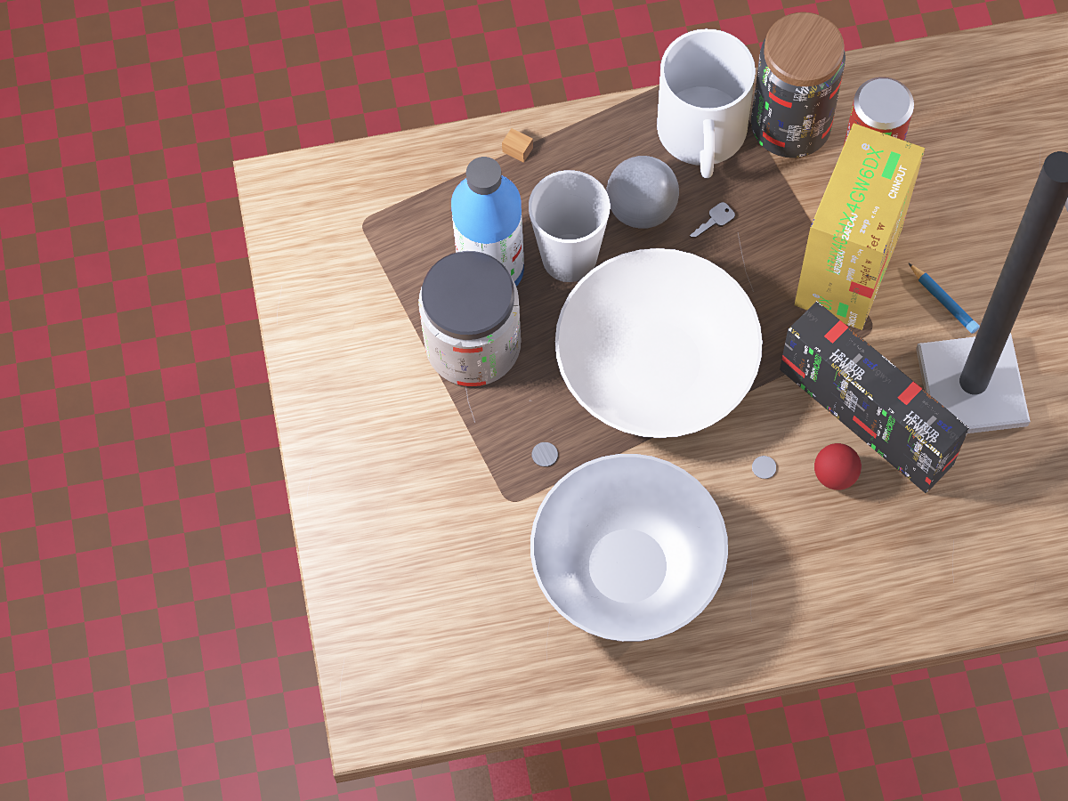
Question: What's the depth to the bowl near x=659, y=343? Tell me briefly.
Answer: The camera depth at the bowl near x=659, y=343 is 2.10 m.

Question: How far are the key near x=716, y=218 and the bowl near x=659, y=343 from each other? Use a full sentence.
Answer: A string stretched from the key near x=716, y=218 to the bowl near x=659, y=343 would measure 0.14 m.

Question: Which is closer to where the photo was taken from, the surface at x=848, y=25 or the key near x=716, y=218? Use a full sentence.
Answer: Looking at the surface at x=848, y=25 and the key near x=716, y=218, the camera sits closer to the key near x=716, y=218.

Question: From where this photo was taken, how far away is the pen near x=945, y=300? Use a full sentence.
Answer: Judging by eye, the pen near x=945, y=300 is 2.10 m from the camera.

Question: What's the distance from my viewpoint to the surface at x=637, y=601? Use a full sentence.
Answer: Relative to the camera, the surface at x=637, y=601 sits at a depth of 2.00 m.

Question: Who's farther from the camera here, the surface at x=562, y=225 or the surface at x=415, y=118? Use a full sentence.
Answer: When the surface at x=562, y=225 and the surface at x=415, y=118 are compared by camera distance, the farther is the surface at x=415, y=118.

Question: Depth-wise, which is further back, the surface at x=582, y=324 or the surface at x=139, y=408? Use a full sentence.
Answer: Of the surface at x=582, y=324 and the surface at x=139, y=408, the one with the larger depth is the surface at x=139, y=408.

